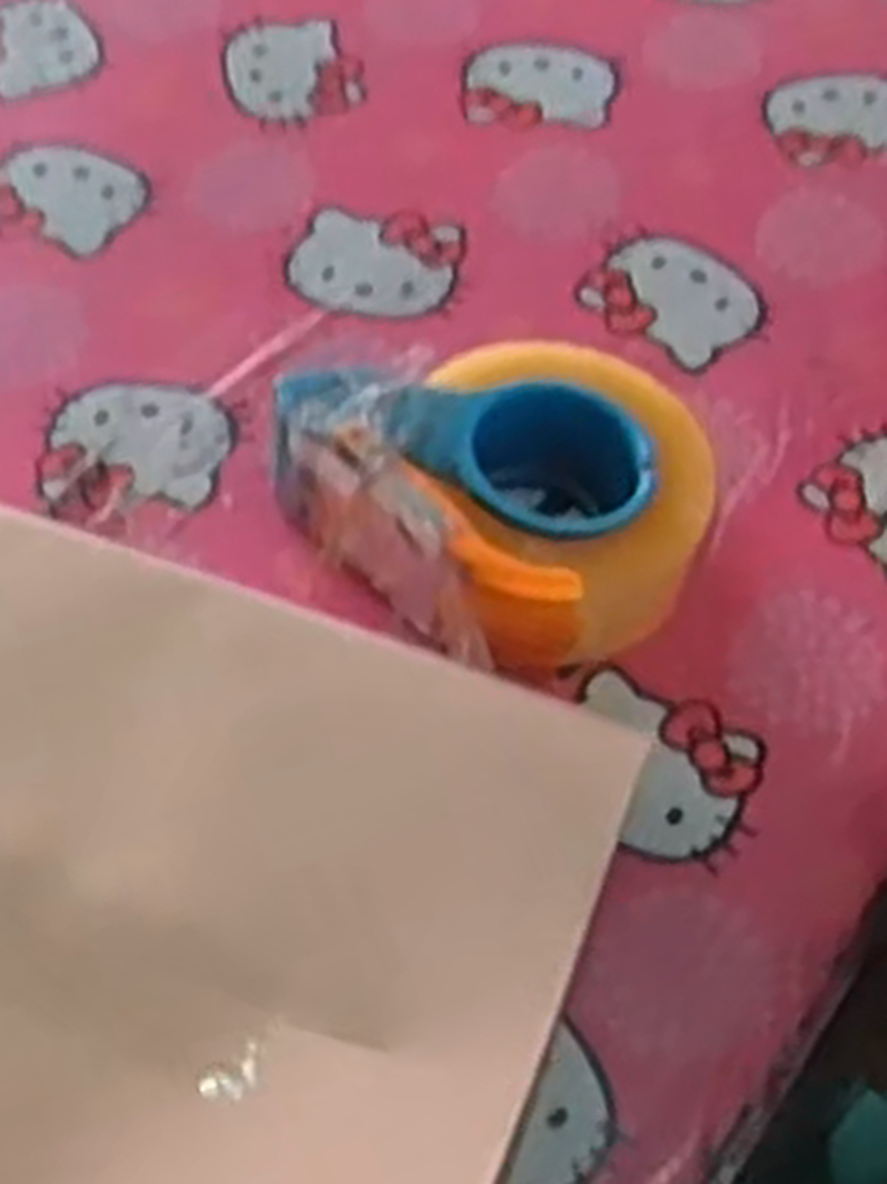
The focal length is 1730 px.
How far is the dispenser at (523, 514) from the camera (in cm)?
70.2
